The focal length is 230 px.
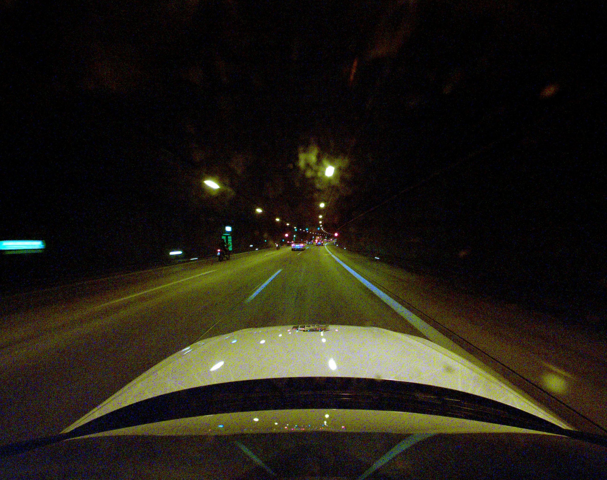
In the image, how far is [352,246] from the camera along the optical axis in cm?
3402

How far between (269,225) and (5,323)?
42.6 meters

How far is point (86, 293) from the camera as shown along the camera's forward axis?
274 inches

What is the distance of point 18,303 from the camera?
5.90m

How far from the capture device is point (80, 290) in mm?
7488

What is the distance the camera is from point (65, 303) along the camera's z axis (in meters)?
5.78

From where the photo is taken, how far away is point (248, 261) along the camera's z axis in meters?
16.8

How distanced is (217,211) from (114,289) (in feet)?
56.0

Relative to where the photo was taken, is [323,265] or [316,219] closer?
[323,265]

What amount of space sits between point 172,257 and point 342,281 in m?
14.1

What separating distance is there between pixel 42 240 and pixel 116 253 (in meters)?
3.46

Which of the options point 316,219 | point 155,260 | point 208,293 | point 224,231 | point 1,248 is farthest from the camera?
point 316,219

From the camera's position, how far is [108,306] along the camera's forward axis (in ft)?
17.8

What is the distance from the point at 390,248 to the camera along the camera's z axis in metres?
16.4

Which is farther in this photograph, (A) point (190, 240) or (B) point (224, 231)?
(B) point (224, 231)

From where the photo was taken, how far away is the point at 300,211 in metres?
27.5

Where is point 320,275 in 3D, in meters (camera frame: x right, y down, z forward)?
(0.54, 1.55, 9.62)

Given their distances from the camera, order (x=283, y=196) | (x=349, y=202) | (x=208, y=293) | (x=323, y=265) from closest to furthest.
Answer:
(x=208, y=293)
(x=323, y=265)
(x=283, y=196)
(x=349, y=202)

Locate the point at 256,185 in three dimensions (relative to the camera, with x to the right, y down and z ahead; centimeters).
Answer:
(-324, -328, 1439)

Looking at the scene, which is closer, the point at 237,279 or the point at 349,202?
the point at 237,279

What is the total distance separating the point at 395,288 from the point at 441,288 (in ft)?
4.59

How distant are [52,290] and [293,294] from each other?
7.94 metres

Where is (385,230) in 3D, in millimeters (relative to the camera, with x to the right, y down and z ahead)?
(6010, -668, 17630)
